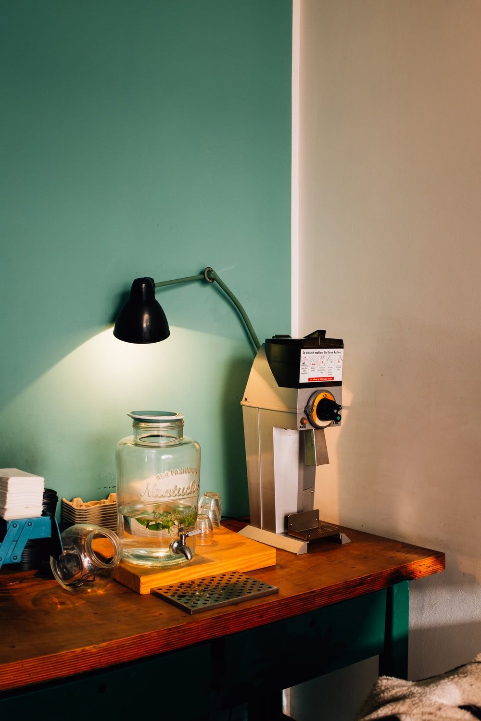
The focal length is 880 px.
Q1. Planning a pinch grasp: is the wall-mounted lamp narrower than the 0.3m finger gap? Reply YES or NO.
A1. YES

Q2. The glass jar lid, length end to end? Reply in plain English.
A2. About 0.13m, I think.

Q3. The coffee grinder machine — how wide is it in reality? Reply in plain English.
A3. Around 0.21m across.

Q4. For a two-finger grasp, how wide is the glass beverage dispenser? Reply in plain English.
A4. Somewhere near 0.19m.

Q5. What's the z-distance of the glass jar lid from the camera? Reply in plain English.
A5. It's 2.05m away.

Q6. If I set the coffee grinder machine beside the perforated metal drip tray at (214, 591), which one is bigger? Reply in plain English.
A6. I'd go with the coffee grinder machine.

